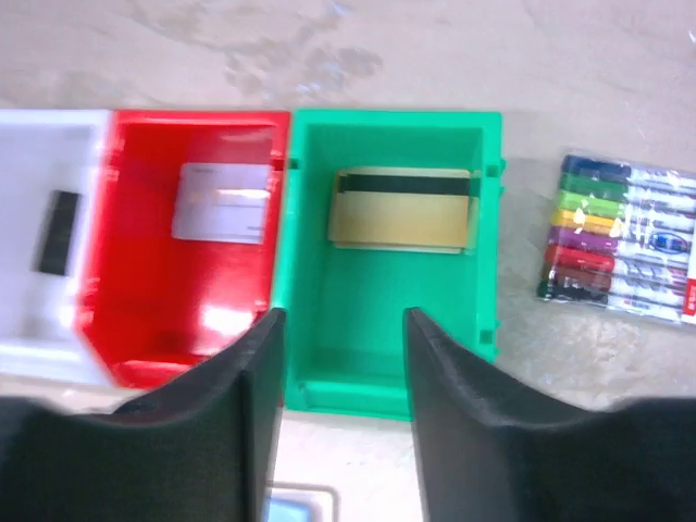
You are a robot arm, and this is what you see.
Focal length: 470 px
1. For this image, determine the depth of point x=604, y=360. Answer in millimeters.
Around 299 mm
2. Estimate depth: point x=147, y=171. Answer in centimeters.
Around 32.5 cm
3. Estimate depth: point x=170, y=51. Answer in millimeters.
Around 396 mm
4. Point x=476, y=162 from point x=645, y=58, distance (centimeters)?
Around 16.2 cm
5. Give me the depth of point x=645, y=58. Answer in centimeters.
Around 32.7 cm
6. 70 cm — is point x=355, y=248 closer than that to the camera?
Yes
